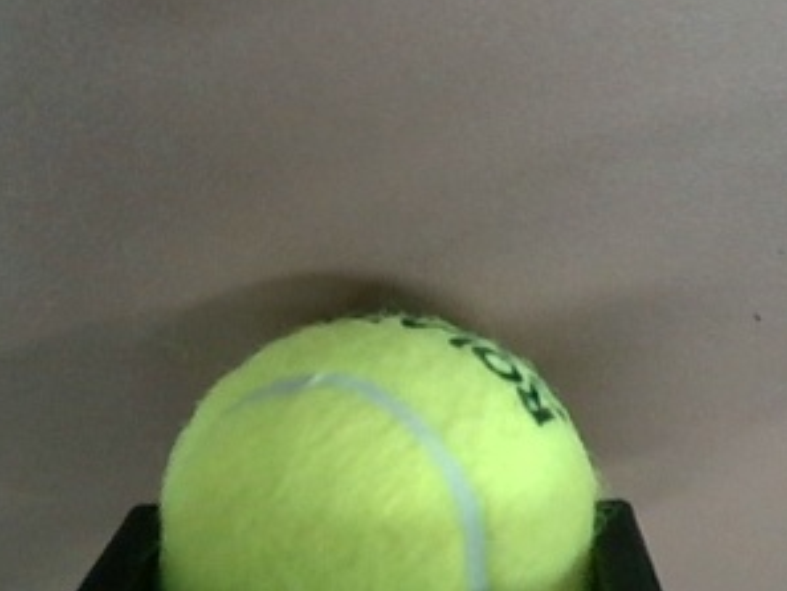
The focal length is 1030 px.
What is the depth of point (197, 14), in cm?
14.5
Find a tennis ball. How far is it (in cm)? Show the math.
Pixel: (380, 488)
Edge pixels: (162, 559), (586, 559)
Apparent span = 586 - 162 = 424 px
Real span ≈ 5.4 cm
Distance = focal length × real span / apparent span = 1030 × 5.4 / 424 = 13.1 cm
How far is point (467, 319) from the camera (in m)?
0.172
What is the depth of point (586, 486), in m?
0.136
